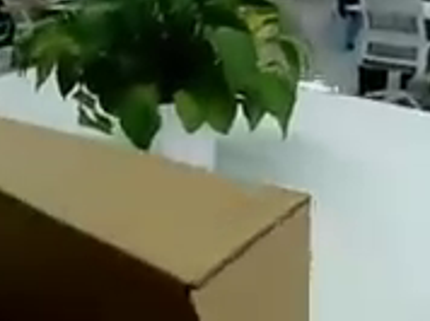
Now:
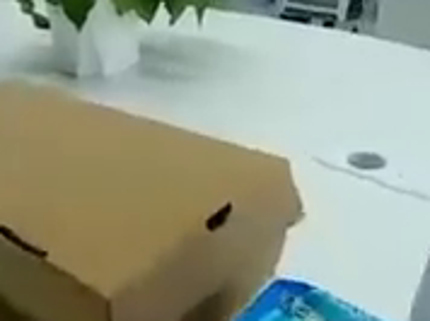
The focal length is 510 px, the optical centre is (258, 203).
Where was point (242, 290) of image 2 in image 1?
out of view
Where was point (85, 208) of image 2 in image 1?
out of view
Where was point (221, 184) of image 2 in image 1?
out of view
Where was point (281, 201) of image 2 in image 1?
out of view
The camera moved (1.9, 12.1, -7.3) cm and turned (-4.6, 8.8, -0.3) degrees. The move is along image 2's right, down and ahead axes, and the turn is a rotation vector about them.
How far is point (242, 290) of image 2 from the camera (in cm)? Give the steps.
Match in image 1: out of view, so can't triangulate
Depth ≈ 29.6 cm
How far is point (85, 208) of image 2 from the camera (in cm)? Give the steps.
Match in image 1: out of view, so can't triangulate
Depth ≈ 24.9 cm
